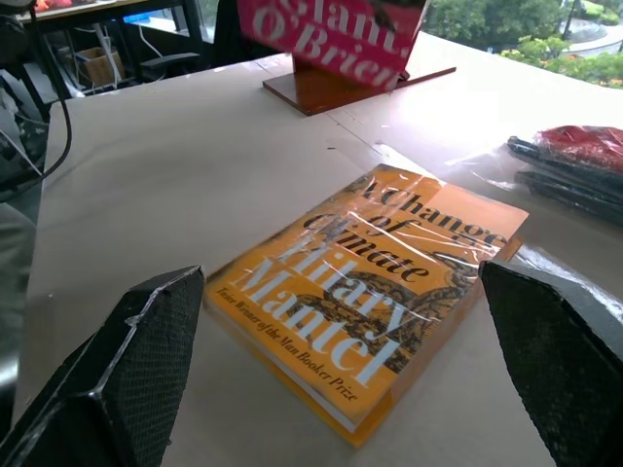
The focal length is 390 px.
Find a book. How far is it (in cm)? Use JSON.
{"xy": [348, 299], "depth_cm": 24.6}
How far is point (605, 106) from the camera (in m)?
0.434
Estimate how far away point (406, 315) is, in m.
0.231
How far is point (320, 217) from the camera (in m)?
0.304
